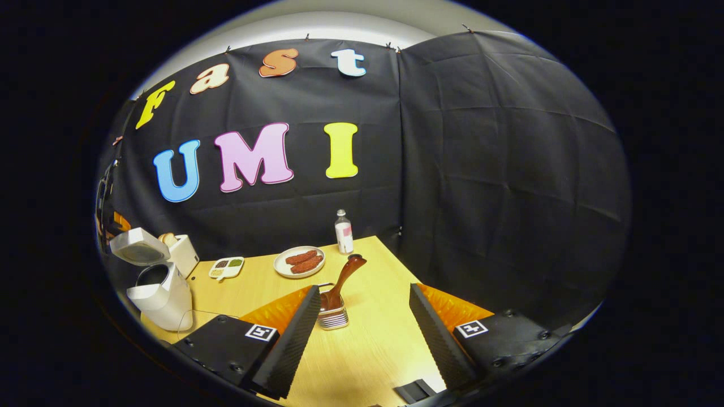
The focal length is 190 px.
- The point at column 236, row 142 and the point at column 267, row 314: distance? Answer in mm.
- ~886 mm
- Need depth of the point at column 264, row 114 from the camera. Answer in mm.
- ~681 mm
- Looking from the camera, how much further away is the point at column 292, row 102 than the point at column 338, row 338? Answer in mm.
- ~416 mm
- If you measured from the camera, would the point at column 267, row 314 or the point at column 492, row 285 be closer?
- the point at column 267, row 314
